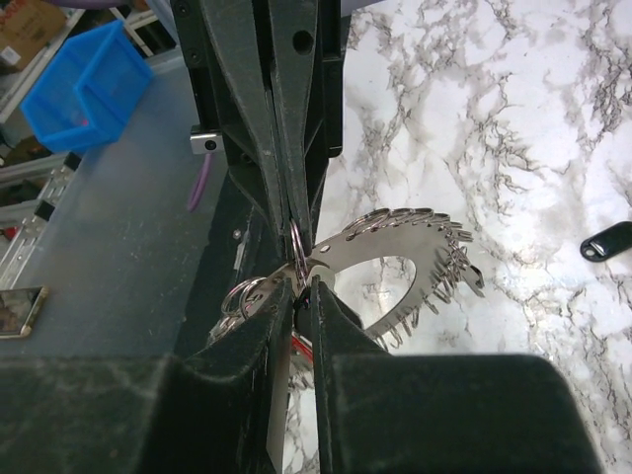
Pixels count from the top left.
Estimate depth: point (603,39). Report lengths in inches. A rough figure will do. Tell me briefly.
17 in or so.
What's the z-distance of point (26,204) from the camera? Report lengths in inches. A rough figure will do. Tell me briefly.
28 in, roughly.
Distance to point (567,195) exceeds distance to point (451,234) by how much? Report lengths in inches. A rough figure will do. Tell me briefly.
Depth difference is 7 in.
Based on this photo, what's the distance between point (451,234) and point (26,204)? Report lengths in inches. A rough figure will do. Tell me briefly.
Looks like 31 in.
